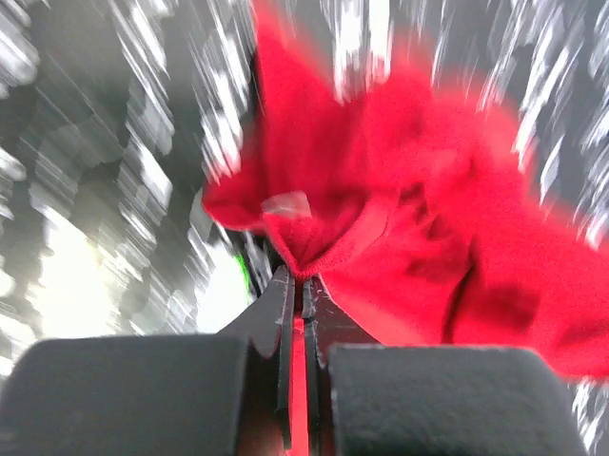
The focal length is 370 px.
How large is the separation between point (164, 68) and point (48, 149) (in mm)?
96

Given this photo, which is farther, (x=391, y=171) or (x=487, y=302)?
(x=487, y=302)

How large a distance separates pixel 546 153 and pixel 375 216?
0.255 meters

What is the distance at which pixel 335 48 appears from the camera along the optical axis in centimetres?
30.8

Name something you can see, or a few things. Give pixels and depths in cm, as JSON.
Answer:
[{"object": "red t-shirt", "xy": [428, 237], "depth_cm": 30.5}]

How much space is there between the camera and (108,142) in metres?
0.257

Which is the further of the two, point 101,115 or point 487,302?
point 487,302

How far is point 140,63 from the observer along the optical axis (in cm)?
26.0

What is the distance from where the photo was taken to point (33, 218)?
0.803ft

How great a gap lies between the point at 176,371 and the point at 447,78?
37.8cm

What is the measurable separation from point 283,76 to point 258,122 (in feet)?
0.133

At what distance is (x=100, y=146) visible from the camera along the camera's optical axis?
25.6 centimetres

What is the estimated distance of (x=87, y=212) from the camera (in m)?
0.255

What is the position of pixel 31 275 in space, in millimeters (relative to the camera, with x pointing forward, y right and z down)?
(246, -184, 29)

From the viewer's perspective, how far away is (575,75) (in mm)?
405

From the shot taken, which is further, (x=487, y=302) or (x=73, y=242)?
(x=487, y=302)

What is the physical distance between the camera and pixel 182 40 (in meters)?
0.269

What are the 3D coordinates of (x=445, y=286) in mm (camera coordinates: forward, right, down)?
(312, 118, 46)
